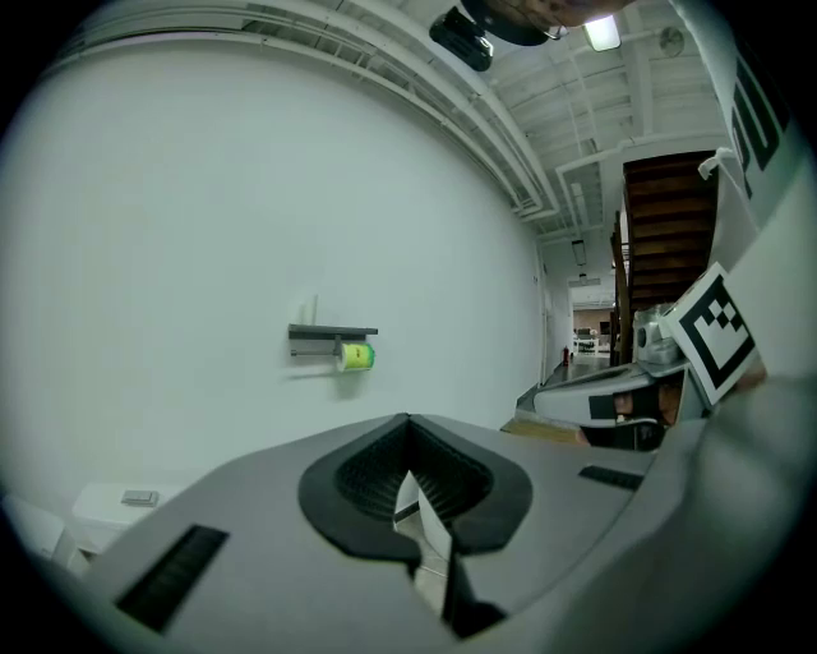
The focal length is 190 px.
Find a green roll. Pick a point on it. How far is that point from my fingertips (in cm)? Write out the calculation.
Where the fingertips would meet: pixel (421, 413), depth: about 11.0 cm
Green roll: pixel (358, 358), depth: about 60.6 cm
Forward = object depth - fingertip depth = 60.6 - 11.0 = 49.6 cm
Right of the fingertips: about -17.2 cm
Down from the fingertips: about 5.5 cm
Total distance = sqrt(forward^2 + right^2 + down^2) = sqrt(49.6^2 + (-17.2)^2 + 5.5^2) = 52.8 cm
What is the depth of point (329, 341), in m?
0.656
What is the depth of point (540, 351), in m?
2.319
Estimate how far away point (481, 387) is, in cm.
129.8
